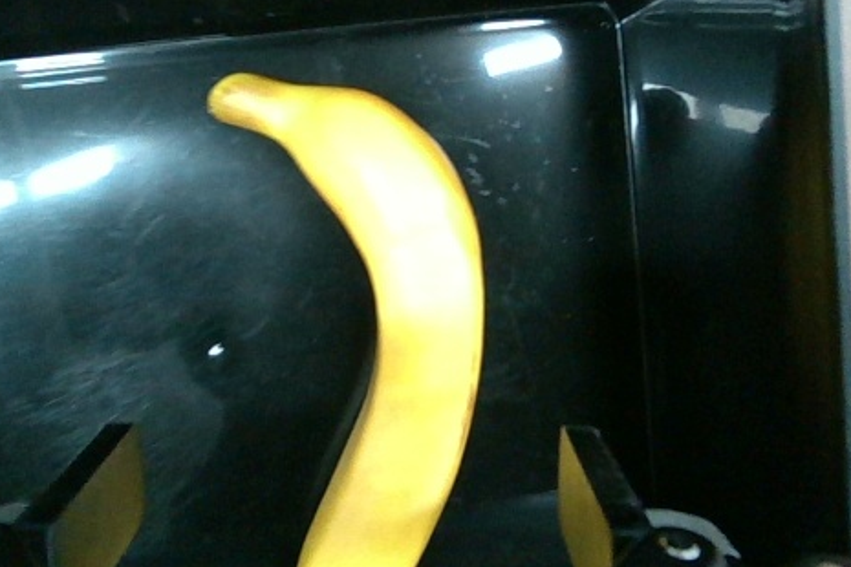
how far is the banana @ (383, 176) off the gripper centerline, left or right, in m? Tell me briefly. Just about 0.007 meters to the right.
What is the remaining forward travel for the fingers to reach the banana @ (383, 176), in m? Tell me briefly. 0.047 meters ahead.
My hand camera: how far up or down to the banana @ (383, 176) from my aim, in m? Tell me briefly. 0.065 meters up relative to the gripper axis.
